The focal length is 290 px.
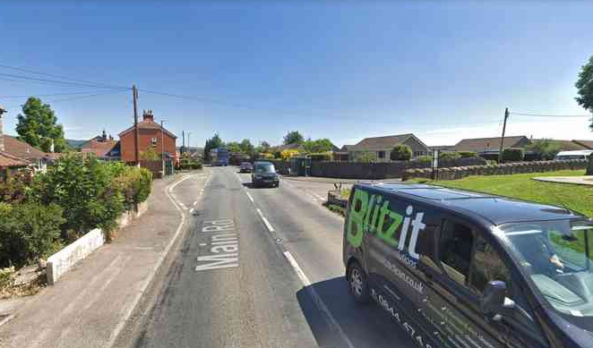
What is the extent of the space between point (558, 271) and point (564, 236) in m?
0.51

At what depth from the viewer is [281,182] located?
29867mm

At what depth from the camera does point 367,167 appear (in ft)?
107

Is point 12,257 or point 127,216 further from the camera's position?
point 127,216

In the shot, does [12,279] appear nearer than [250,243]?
Yes

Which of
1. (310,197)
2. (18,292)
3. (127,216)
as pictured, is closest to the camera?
(18,292)

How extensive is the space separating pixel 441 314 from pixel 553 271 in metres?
1.17

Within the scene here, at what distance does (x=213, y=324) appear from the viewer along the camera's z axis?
4736 millimetres

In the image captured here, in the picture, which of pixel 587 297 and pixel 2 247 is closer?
pixel 587 297

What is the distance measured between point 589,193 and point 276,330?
1388 centimetres

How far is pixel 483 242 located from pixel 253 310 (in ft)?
12.9

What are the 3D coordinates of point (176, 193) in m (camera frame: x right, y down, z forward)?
(-8.88, 1.48, 21.04)

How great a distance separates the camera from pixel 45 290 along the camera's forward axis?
225 inches

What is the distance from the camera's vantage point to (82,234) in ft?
28.2

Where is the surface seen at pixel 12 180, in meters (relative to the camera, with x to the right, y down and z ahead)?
(-12.00, 0.28, 11.79)

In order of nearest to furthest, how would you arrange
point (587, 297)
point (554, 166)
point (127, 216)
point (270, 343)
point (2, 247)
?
point (587, 297) < point (270, 343) < point (2, 247) < point (127, 216) < point (554, 166)

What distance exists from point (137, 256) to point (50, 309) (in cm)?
286

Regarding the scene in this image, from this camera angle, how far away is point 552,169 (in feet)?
104

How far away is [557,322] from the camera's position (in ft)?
7.71

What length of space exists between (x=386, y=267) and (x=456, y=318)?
1368 millimetres

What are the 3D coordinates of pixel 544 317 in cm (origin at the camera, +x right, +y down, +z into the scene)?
(204, 119, 241)

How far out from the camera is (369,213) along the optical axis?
5.17 m

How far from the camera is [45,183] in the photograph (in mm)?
8626
